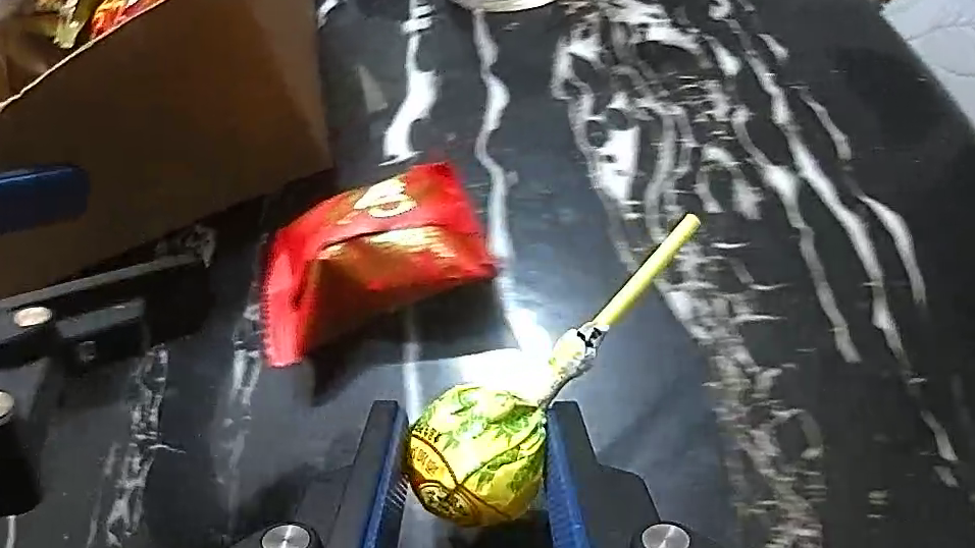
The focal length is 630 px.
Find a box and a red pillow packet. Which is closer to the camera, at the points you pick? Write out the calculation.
Box: at (195, 108), depth ≈ 18.8 cm
Red pillow packet: at (371, 251), depth ≈ 16.2 cm
Compare the depths: 16.2 < 18.8
Answer: red pillow packet
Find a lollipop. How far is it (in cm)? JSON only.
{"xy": [473, 457], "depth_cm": 10.7}
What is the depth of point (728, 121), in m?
0.20
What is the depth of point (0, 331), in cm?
8.4
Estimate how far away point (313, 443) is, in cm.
16.2
